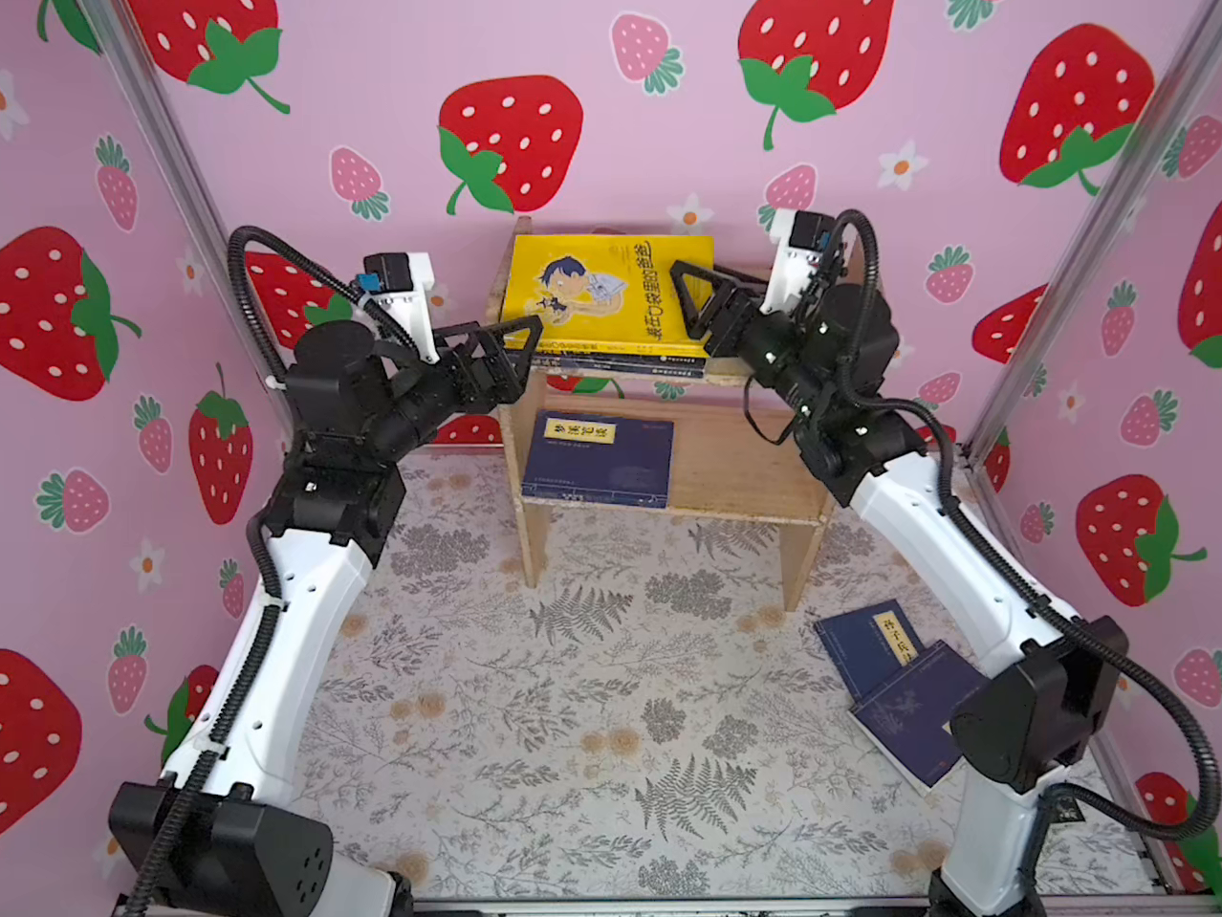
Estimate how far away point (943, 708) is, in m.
0.91
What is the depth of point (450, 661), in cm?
98.5
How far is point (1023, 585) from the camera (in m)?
0.51
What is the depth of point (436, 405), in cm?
59.5
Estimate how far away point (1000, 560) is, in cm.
52.3
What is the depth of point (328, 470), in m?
0.53
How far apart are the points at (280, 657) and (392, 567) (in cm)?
65.1
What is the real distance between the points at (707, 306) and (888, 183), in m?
0.47
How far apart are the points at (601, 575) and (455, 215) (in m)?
0.55
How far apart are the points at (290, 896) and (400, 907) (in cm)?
27.2
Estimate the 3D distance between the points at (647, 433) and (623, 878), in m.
0.54
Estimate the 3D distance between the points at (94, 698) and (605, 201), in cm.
86.2
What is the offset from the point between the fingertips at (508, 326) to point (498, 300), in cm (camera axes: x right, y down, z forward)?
-1.5, -3.6, 3.6
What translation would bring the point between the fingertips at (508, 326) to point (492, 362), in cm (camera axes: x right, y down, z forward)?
-0.1, 5.4, -8.5
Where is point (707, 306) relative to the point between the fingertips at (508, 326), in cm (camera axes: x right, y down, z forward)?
18.8, -1.1, -2.9
